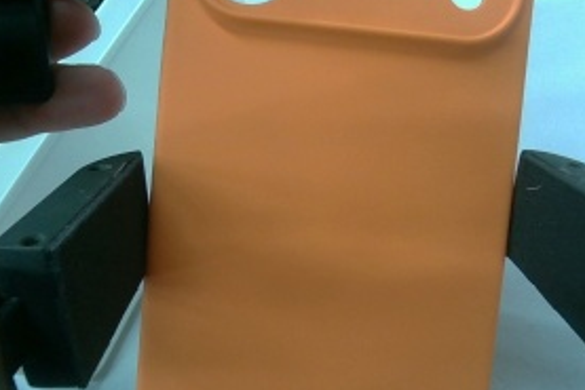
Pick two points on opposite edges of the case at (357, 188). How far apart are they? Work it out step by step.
True span ≈ 6.9 cm
Endpoints: (155, 174), (509, 200)
Span in the image = √((509 - 155)² + (200 - 174)²) = 355 px
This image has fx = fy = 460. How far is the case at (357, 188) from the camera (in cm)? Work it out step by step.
Depth = focal length · true span / span in the image = 460 · 6.9 / 355 = 8.9 cm
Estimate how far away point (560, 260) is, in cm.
7.8
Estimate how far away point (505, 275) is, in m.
0.148
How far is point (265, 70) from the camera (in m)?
0.097
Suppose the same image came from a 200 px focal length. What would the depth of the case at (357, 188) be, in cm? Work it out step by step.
Depth = focal length · true span / span in the image = 200 · 6.9 / 355 = 3.9 cm
